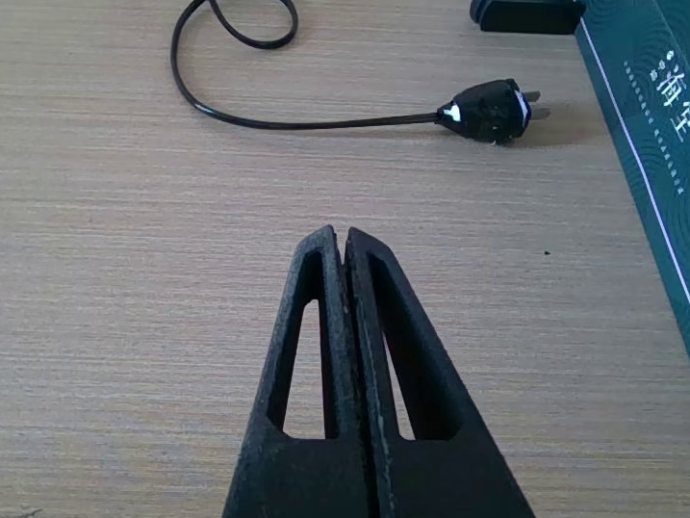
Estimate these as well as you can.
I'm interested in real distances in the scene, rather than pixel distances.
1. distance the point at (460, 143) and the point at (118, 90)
0.184 m
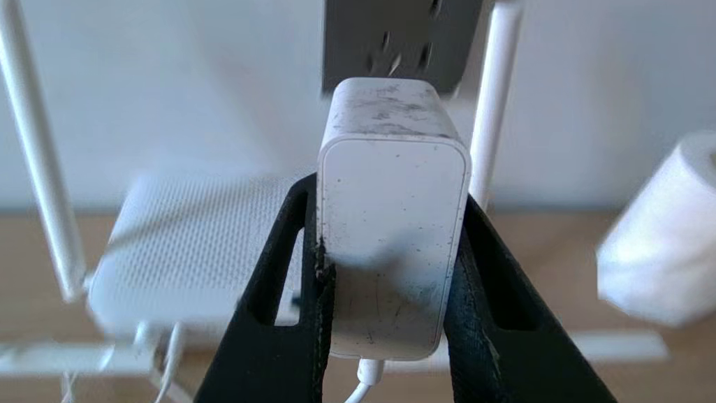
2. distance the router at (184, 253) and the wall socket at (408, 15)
0.191 m
